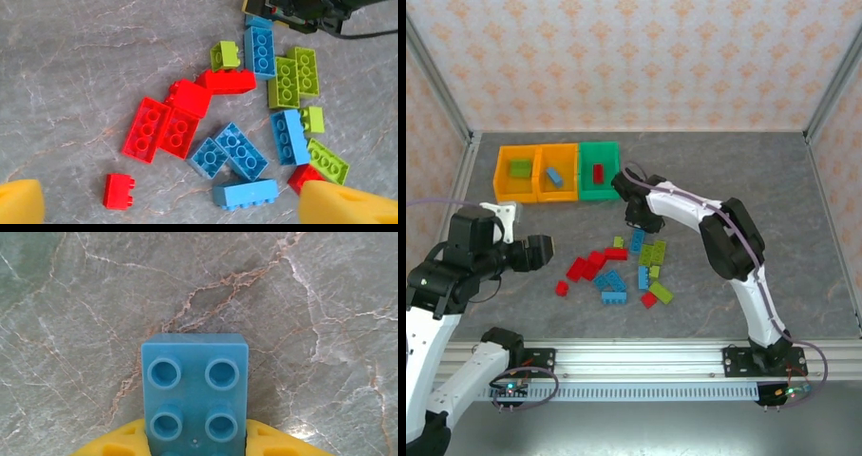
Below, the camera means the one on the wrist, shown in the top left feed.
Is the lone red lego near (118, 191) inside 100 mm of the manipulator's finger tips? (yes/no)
no
